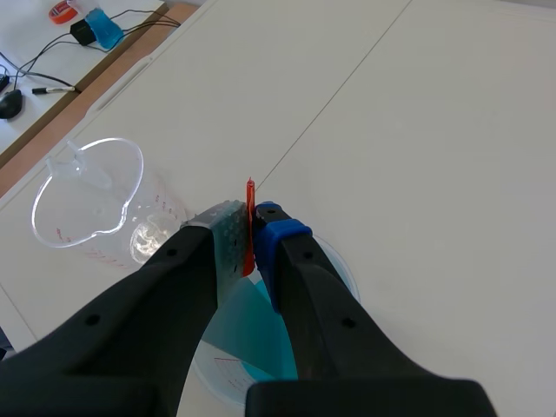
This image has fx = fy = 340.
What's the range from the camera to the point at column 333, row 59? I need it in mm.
378 millimeters.
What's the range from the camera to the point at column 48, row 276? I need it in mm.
334 millimeters.
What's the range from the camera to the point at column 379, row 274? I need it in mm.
261 millimeters.
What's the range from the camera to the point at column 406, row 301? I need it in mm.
248 millimeters.
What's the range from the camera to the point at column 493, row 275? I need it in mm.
241 millimeters.
